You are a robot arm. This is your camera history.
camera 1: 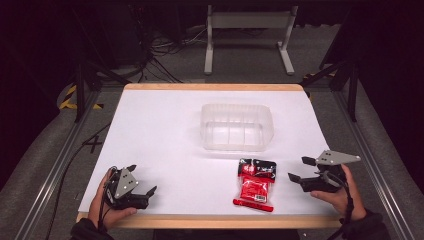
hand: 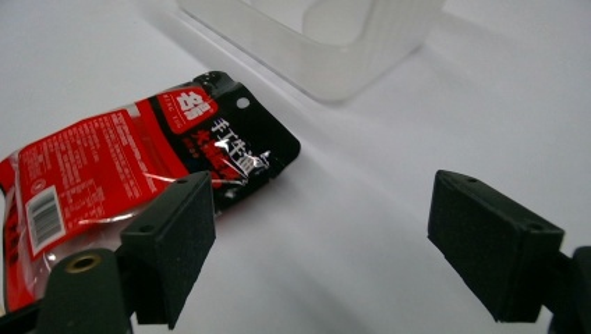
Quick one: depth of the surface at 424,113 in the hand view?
I'd estimate 21.7 cm.
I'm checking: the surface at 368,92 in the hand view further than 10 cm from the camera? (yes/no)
Yes.
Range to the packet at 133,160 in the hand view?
16.5 cm or so.
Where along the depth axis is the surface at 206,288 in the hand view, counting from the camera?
Around 14.9 cm.
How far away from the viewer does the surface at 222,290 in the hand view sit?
Roughly 14.9 cm.
